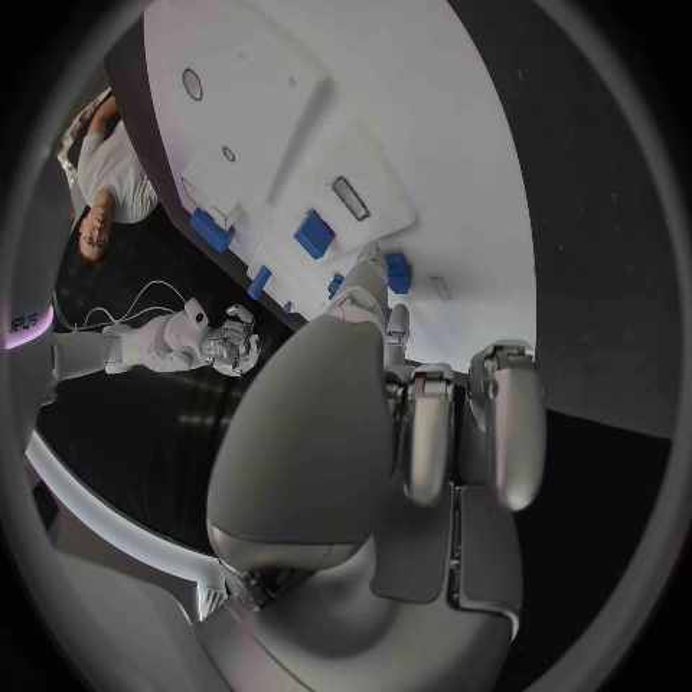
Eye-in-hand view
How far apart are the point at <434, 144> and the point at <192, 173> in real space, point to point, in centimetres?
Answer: 21.3
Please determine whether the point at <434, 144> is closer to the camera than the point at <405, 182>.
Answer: yep
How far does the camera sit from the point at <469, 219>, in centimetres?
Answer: 8.1
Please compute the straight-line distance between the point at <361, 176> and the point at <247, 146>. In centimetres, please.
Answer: 8.7
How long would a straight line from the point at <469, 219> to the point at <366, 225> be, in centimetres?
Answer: 5.9
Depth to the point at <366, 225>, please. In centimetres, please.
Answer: 11.1
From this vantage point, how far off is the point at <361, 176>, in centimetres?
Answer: 8.7
